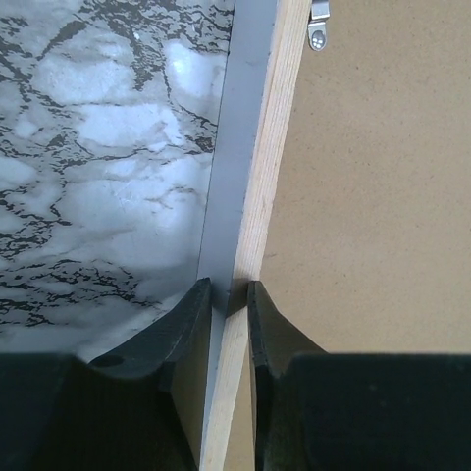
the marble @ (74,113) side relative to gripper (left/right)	left
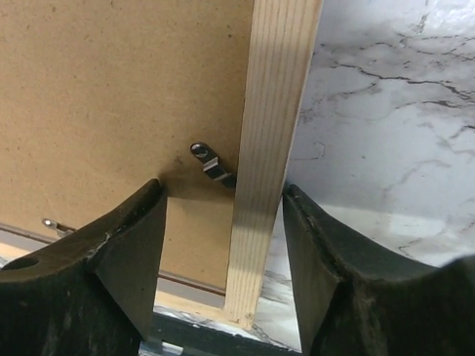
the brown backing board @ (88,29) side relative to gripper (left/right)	left
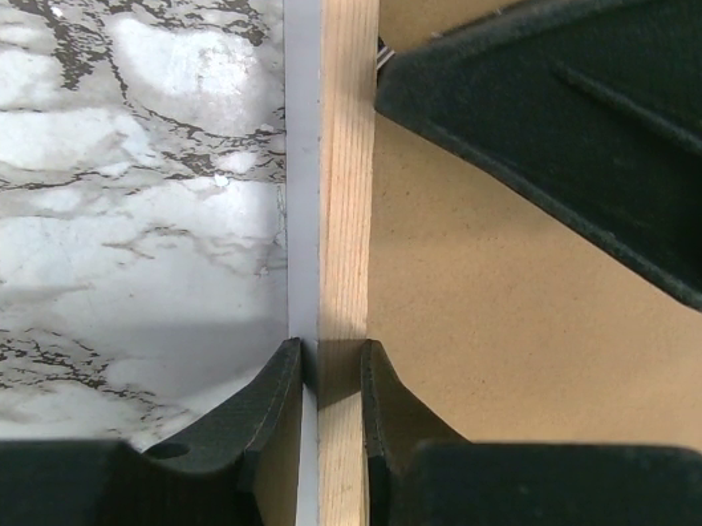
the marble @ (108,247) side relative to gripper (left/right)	left
